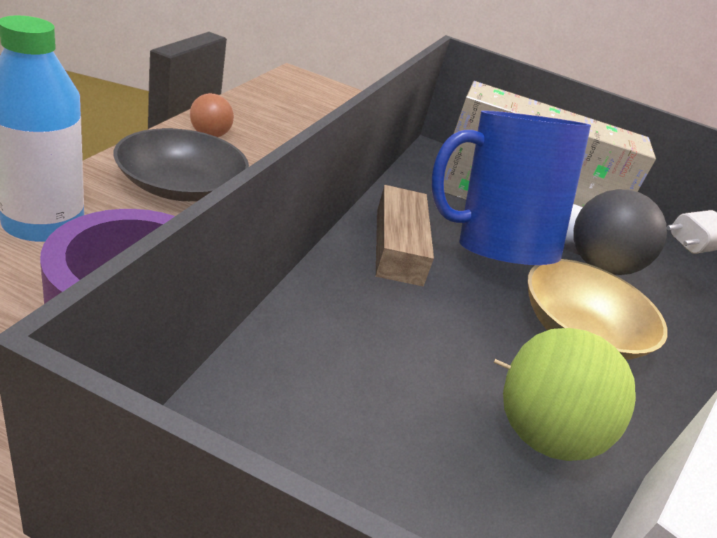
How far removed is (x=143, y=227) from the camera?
1.317 ft

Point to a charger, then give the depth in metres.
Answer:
(696,231), 0.499 metres

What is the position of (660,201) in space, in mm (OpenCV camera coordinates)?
(335, -75, 676)

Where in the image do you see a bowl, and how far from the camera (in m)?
[596, 306], 0.510 m

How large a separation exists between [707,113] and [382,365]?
282.1cm

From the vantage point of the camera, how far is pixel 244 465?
18.7 cm

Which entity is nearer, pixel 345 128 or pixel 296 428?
pixel 296 428

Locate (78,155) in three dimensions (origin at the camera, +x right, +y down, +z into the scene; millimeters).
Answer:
(-193, -78, 420)

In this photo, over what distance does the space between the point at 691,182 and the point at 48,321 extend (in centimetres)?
65.1

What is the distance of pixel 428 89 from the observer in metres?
0.675

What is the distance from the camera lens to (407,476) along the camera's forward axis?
1.115ft

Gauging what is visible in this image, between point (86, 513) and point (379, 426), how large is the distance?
6.79 inches

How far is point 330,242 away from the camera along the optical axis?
509 millimetres

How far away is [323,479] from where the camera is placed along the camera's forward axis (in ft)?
1.069

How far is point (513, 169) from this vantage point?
465mm

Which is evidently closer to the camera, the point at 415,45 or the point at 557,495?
the point at 557,495

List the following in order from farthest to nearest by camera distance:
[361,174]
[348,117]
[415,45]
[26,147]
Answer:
[415,45] → [361,174] → [348,117] → [26,147]

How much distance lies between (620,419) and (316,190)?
0.819 feet

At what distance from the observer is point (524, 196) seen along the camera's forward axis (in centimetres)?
46.8
